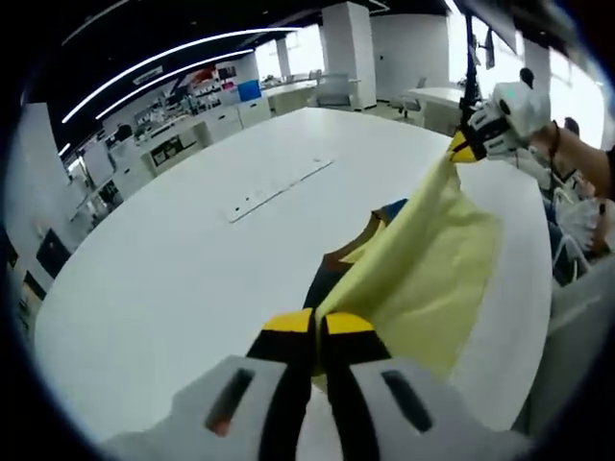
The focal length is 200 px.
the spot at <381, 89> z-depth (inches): 148.2
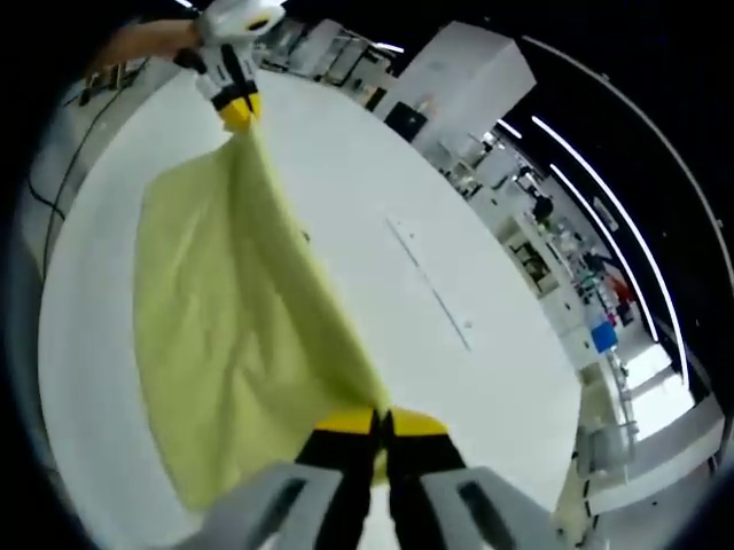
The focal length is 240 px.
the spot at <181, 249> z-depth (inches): 6.8
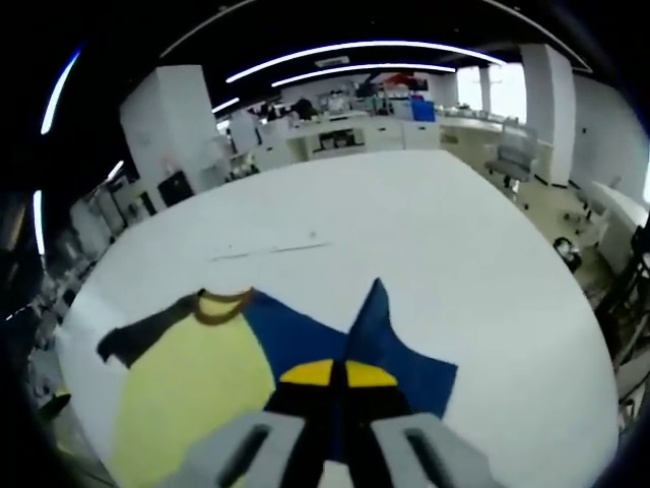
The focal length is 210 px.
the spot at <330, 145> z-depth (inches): 156.1
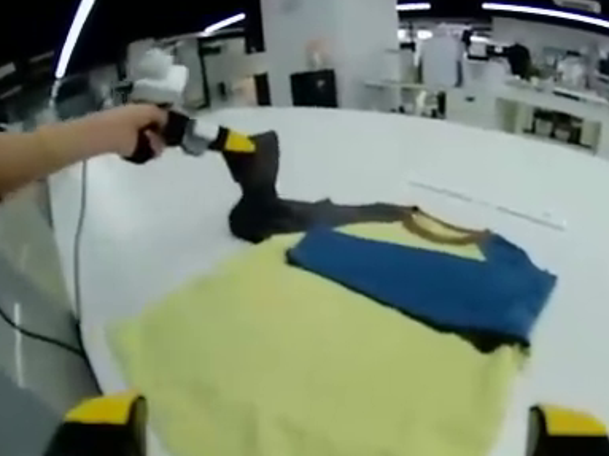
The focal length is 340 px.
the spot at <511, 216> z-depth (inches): 17.6
